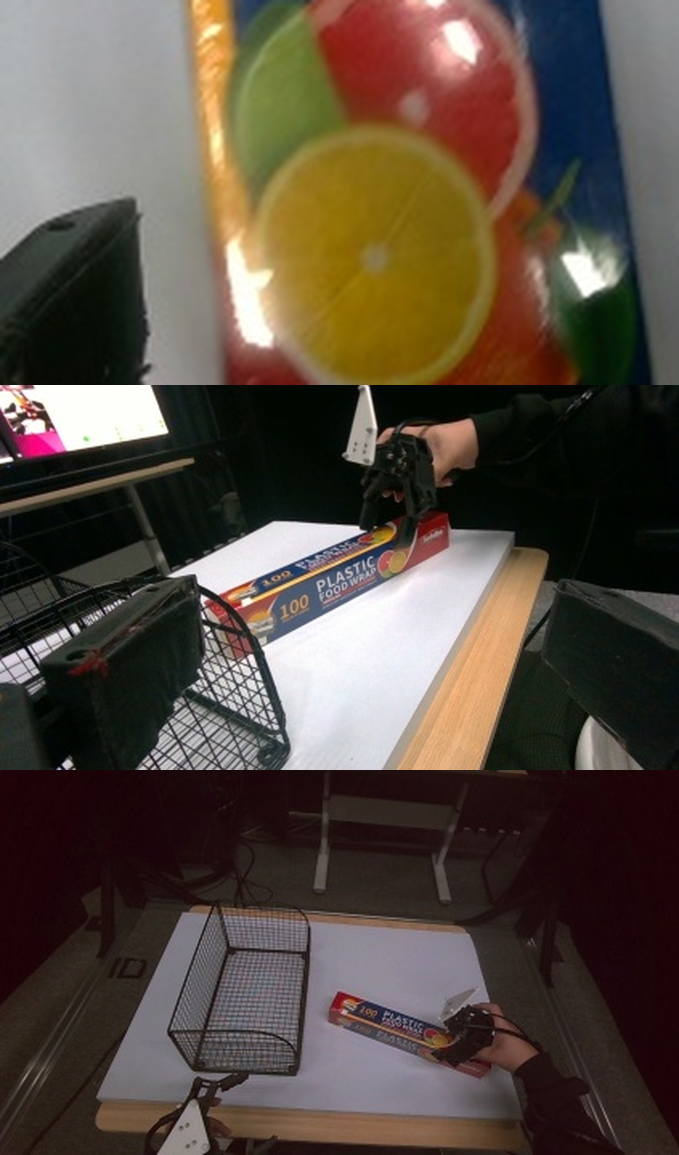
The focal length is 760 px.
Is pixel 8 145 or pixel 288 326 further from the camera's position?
pixel 8 145

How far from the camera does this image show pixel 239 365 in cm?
8.9

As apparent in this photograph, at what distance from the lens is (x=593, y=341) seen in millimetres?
92

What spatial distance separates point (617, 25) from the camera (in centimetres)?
15.2

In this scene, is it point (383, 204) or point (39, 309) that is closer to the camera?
point (39, 309)

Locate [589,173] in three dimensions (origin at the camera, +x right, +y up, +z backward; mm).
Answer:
(31, 2, -94)

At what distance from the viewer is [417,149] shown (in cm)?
9.2

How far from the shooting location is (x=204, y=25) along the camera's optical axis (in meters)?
0.093

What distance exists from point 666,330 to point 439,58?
0.282 ft

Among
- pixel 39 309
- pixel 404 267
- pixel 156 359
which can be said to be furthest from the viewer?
pixel 156 359

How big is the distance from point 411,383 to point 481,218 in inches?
0.84

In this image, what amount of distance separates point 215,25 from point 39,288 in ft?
0.125

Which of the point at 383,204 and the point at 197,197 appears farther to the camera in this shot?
the point at 197,197

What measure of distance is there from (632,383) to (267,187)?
5.0cm

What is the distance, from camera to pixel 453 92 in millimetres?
93

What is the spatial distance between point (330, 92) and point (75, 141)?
0.070 metres

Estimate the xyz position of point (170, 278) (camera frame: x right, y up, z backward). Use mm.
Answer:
(-31, -16, -142)

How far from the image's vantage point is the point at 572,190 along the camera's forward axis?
9.3 centimetres

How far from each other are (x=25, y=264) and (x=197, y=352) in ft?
0.222

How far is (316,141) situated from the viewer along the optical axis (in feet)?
0.299

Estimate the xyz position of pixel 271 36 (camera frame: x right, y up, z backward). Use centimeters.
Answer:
(-0.8, 1.9, -9.2)

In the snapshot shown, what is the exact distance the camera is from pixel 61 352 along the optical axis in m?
0.073

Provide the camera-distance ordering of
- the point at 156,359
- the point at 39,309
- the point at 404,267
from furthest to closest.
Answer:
the point at 156,359
the point at 404,267
the point at 39,309
